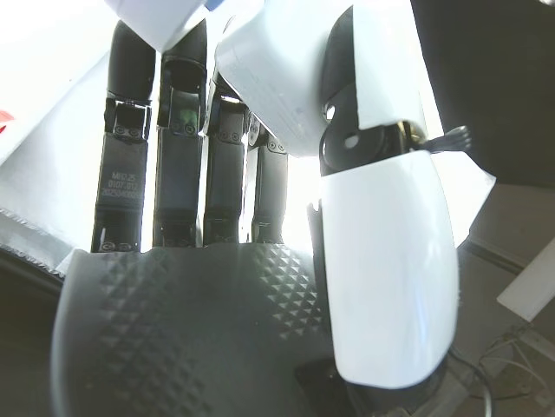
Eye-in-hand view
Work out whether pixel (3, 117) or pixel (58, 267) is the more distant one.
Answer: pixel (58, 267)
Tell me the distance between the camera and pixel (16, 368).
Answer: approximately 460 millimeters
Find the real distance, not the image one, between pixel (16, 368) and pixel (58, 267).
Answer: approximately 192 millimeters
